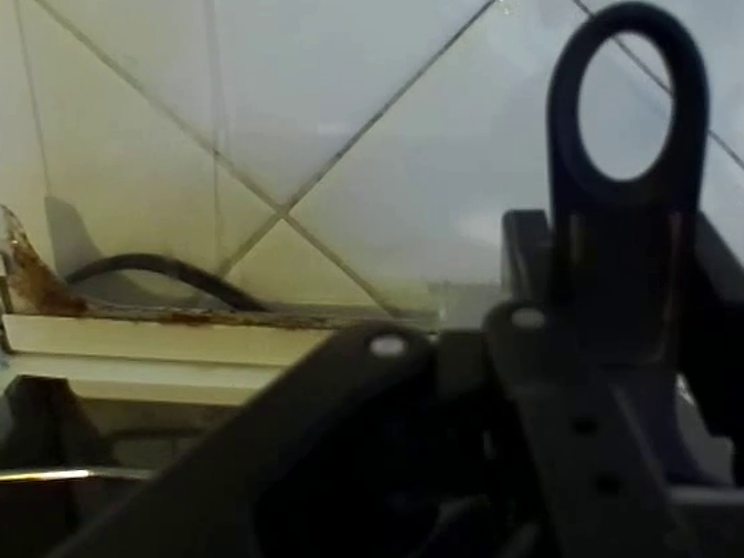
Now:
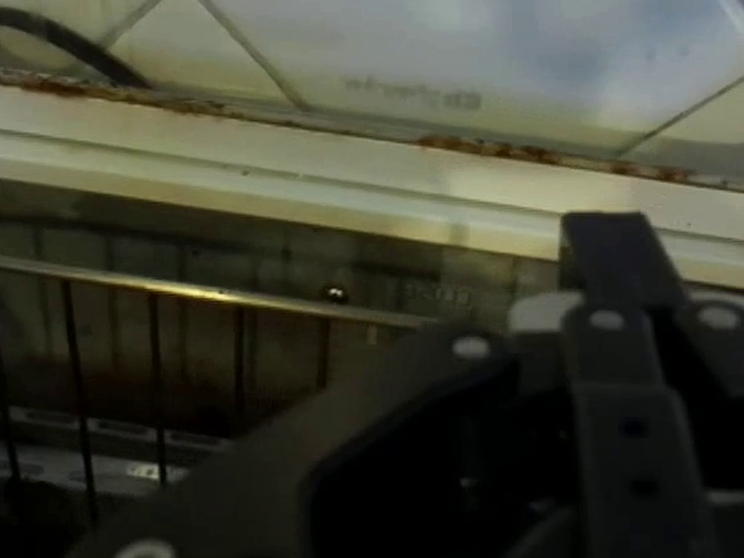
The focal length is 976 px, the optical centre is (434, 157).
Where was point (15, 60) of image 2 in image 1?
[149, 297]
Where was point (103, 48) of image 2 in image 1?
[219, 278]
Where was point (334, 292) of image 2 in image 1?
hidden
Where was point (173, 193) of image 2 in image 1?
hidden
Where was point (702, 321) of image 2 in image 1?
on the gripper
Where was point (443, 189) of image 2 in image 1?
hidden
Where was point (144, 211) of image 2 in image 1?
hidden
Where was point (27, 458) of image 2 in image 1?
out of view
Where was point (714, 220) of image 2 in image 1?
out of view
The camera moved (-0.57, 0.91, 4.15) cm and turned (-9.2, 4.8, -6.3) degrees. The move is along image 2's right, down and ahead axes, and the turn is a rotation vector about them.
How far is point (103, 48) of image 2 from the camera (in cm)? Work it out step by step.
Same point in image 1: (219, 278)
Lens distortion: small
Without the rotation = (219, 278) rotated by (9.2, -4.8, 6.3) degrees = (129, 93)
Shift in y = 93 - 48 = 45 px
Pixels from centre = 93 - 157 = -64 px
Depth = (focal length · move down - pixels from centre · move ahead) / shift = (976 · 0.91 - (-64) · 4.15) / 45 = (888.16 - (-265.6)) / 45 = 1153.76 / 45 = 25.6 cm
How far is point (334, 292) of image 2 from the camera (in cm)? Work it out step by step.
Same point in image 1: hidden, so can't triangulate
Depth ≈ 27.1 cm
